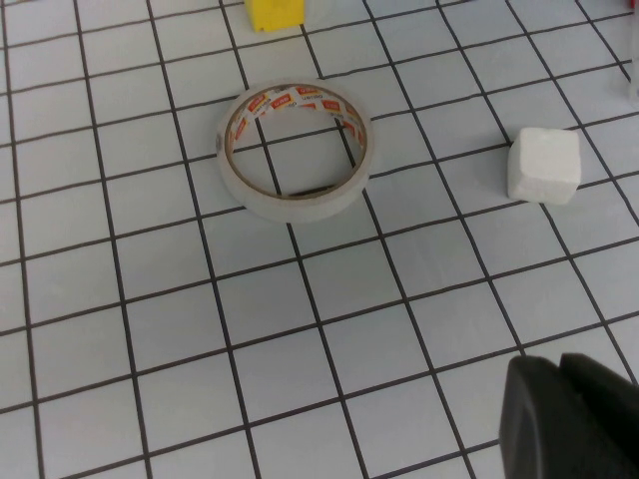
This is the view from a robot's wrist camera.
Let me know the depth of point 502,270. 34.9 centimetres
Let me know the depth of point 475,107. 40.6 centimetres
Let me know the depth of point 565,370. 10.5 centimetres
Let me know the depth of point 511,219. 36.5 centimetres
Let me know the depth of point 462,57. 42.6 centimetres
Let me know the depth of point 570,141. 36.2 centimetres
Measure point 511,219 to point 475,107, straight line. 8.7 centimetres
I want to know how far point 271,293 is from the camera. 33.9 centimetres
